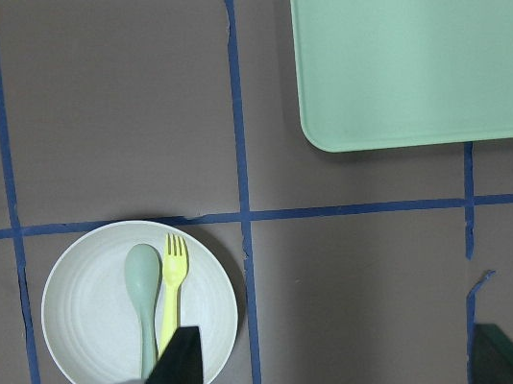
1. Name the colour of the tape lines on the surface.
Dark blue
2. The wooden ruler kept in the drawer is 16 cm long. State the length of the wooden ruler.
The wooden ruler is 16 cm long.
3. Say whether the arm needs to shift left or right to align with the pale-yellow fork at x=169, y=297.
Left
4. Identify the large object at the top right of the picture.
It is a pale green tray with rounded corners.
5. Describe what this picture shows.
A round white plate holding some cutlery and a pale green tray rest on a grey surface marked with a grid of blue tape.
